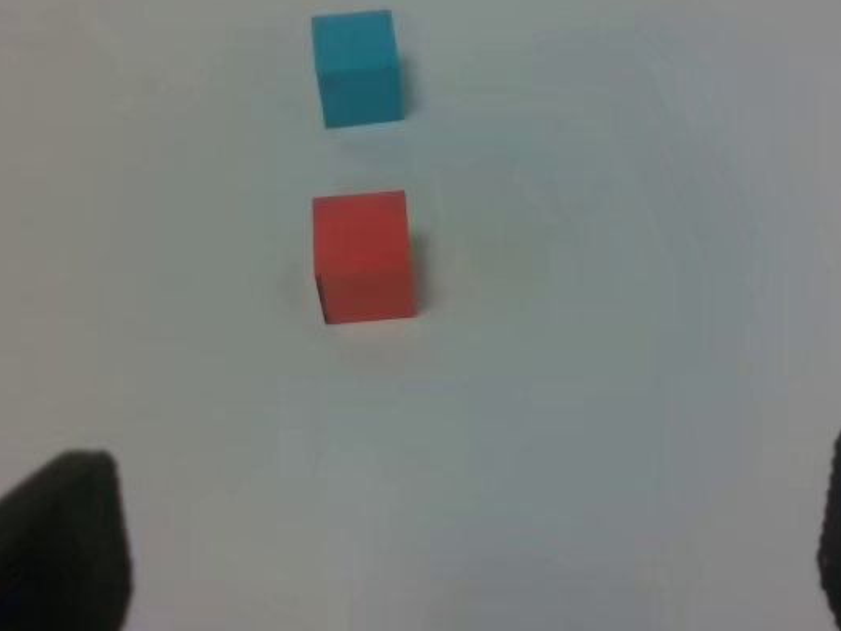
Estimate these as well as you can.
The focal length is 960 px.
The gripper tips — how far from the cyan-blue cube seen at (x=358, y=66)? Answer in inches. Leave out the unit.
14

